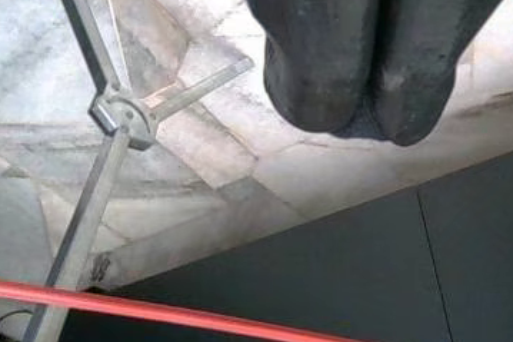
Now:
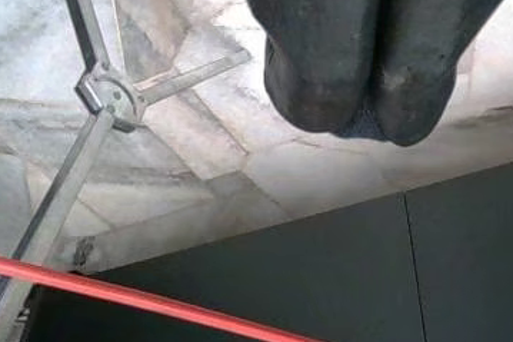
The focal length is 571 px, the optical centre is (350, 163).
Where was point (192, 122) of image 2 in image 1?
[199, 132]
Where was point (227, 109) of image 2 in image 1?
[234, 116]
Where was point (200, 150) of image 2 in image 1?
[209, 159]
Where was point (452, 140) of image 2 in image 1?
[457, 130]
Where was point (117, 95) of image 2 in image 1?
[130, 114]
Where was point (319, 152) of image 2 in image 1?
[326, 152]
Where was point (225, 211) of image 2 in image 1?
[238, 216]
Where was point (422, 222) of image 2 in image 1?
[436, 214]
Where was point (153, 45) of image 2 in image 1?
[156, 59]
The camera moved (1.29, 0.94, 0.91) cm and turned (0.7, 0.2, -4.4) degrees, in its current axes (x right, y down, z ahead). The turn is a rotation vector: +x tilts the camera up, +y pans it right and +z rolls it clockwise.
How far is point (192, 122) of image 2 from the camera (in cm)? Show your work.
Match in image 1: (199, 132)
Lens distortion: small
With the camera's turn undone = (199, 132) rotated by (-0.7, -0.2, 4.4) degrees = (200, 127)
Shift in x = 200 - 192 = 8 px, too small to triangulate
Depth ≈ 99.1 cm
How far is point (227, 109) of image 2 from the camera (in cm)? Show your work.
Match in image 1: (234, 116)
Lens distortion: small
With the camera's turn undone = (234, 116) rotated by (-0.7, -0.2, 4.4) degrees = (236, 114)
Shift in x = 236 - 227 = 9 px, too small to triangulate
Depth ≈ 97.1 cm
